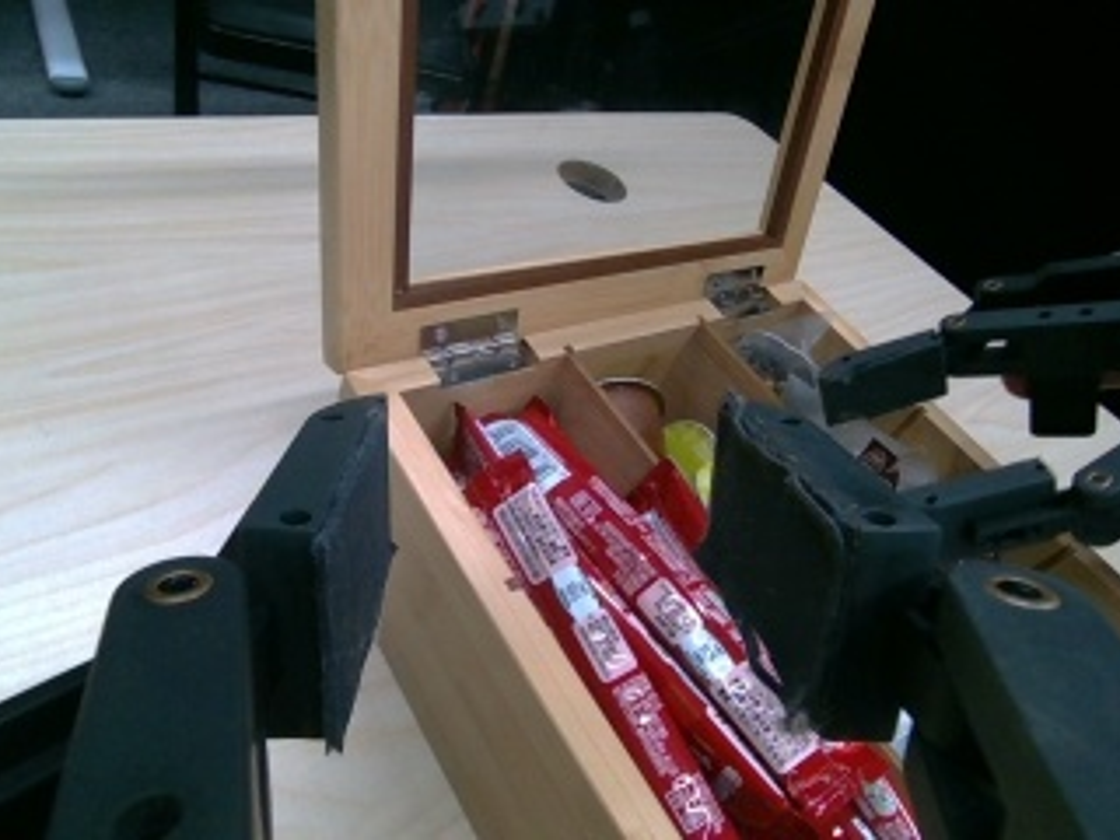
[request] The metal hinge located at <470, 348> and the lid located at <565, 218>: distance? A rough figure will do. Use a full sentence.
[reply] Measured point to point, the metal hinge located at <470, 348> and the lid located at <565, 218> are 6 cm apart.
[request] need width of the metal hinge located at <470, 348>
A rough figure will do. Use a full sentence.
[reply] A grasp on the metal hinge located at <470, 348> requires a jaw opening of about 2 cm.
